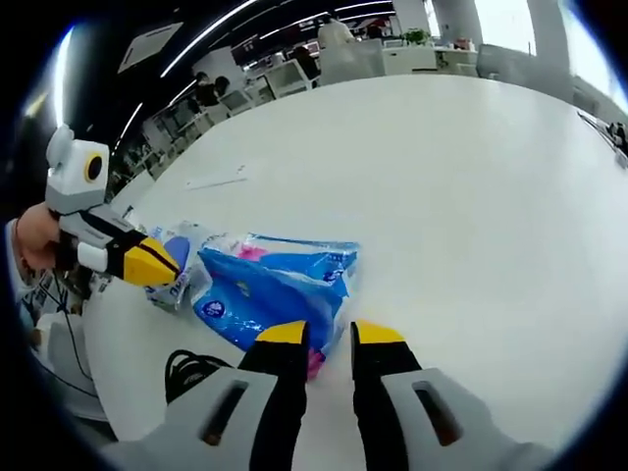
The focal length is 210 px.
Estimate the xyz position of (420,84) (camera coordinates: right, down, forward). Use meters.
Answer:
(0.266, -0.403, 0.436)

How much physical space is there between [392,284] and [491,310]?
0.258ft

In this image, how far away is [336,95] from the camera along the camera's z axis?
51.6 centimetres

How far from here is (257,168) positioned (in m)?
0.329

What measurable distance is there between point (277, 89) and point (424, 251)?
2704 mm

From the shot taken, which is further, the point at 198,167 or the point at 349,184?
the point at 198,167

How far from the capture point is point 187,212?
0.323m

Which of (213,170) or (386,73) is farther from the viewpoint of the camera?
(386,73)

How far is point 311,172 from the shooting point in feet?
0.877

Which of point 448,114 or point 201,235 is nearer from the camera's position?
point 201,235

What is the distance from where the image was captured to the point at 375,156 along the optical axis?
249mm

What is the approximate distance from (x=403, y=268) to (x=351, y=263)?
40mm

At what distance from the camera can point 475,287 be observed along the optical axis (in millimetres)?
116

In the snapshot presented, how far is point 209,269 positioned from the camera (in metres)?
0.158

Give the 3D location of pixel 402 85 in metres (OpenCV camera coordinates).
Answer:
(0.216, -0.400, 0.453)

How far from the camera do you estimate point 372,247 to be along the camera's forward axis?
0.546 ft

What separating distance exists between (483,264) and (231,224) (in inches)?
10.82
